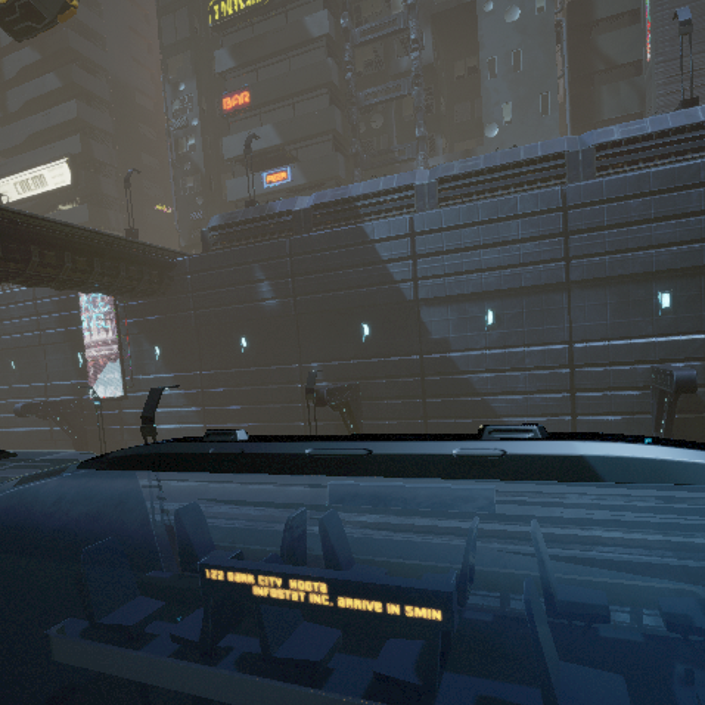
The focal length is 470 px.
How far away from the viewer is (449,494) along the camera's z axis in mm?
4914

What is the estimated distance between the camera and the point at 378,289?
69.4ft

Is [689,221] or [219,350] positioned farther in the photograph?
[219,350]

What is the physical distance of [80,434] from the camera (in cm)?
2808

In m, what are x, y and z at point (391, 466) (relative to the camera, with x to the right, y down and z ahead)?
(0.32, 0.94, 3.76)

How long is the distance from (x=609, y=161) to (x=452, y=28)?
22.5 m

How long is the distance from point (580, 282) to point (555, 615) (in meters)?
16.6

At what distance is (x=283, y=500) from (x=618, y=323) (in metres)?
15.4

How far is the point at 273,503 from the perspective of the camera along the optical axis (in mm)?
20108

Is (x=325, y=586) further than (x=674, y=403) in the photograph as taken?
No

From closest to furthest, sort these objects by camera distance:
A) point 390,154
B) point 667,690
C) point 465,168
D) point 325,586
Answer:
point 325,586, point 667,690, point 465,168, point 390,154

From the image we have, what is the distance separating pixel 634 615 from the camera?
28.8ft

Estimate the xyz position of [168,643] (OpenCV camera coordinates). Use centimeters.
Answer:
(-178, 284, 440)

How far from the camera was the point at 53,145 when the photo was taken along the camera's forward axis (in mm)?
45651

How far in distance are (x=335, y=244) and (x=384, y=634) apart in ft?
62.7

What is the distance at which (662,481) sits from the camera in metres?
3.00

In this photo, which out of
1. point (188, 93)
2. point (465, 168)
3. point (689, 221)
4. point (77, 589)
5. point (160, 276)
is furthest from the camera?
point (188, 93)

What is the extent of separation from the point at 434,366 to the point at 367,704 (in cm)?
1762

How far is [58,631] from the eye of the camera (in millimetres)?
4303

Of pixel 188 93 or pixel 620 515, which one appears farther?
pixel 188 93

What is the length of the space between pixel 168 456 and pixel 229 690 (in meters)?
2.18

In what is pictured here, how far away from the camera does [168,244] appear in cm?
5325

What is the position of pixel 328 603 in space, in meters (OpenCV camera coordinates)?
(-0.16, 1.69, 3.03)
